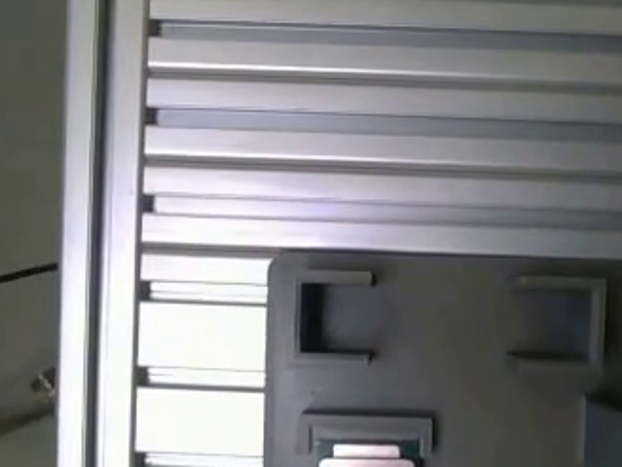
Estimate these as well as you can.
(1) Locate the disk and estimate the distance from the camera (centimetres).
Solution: Not in the image
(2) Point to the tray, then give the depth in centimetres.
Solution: (522,416), 32.1 cm
